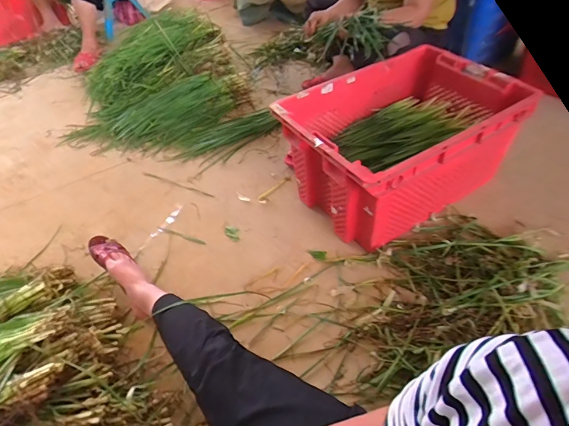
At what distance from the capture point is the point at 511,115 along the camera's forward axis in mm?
953

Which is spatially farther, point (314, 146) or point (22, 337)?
point (314, 146)

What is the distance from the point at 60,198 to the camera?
1.238 meters

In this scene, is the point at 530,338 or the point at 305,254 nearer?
the point at 530,338

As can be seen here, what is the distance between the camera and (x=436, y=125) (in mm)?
1166

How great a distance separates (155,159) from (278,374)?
98.9 centimetres

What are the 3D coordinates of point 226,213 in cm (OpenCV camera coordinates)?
(-18.1, 0.3, 116.7)

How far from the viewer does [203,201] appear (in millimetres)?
1209

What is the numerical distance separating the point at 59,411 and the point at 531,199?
4.659ft

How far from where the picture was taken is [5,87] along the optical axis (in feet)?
5.983

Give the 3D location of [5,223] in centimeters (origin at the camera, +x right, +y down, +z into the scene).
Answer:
(-88.5, 3.2, 118.8)

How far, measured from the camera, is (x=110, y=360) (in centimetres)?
80.0

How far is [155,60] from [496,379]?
1.643 metres

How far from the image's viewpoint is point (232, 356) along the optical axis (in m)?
0.644

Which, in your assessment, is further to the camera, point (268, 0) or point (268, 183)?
point (268, 0)

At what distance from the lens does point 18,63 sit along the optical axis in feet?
6.327

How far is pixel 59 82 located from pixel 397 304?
1865mm

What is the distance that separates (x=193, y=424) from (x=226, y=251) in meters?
0.455

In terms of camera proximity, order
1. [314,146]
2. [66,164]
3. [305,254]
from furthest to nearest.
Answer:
[66,164]
[305,254]
[314,146]

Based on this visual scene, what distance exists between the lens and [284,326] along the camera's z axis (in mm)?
911

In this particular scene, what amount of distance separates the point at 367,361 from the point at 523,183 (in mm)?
836

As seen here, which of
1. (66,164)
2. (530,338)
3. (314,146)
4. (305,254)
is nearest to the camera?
(530,338)

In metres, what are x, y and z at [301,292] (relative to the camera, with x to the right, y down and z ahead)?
(0.043, 0.206, 0.975)
